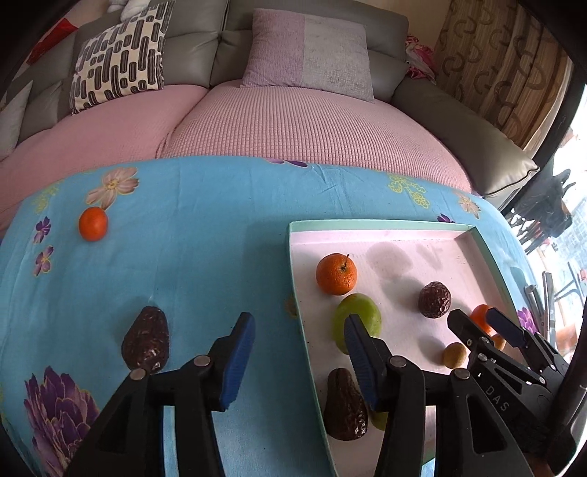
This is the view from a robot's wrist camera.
straight-line distance the green-rimmed white tray at pixel (381,224) to the green pear at pixel (365,307) - 0.104 meters
nearer to lens (the dark avocado at pixel (345,403) / the spot at (212,294)) - The dark avocado at pixel (345,403)
3D distance between the pink-covered sofa at pixel (293,121) and the spot at (121,374) - 0.438 meters
closest to lens, the dark wrinkled fruit at pixel (434,299) or the spot at (121,374) - The spot at (121,374)
depth to the pink-covered sofa at pixel (293,121) - 0.358 meters
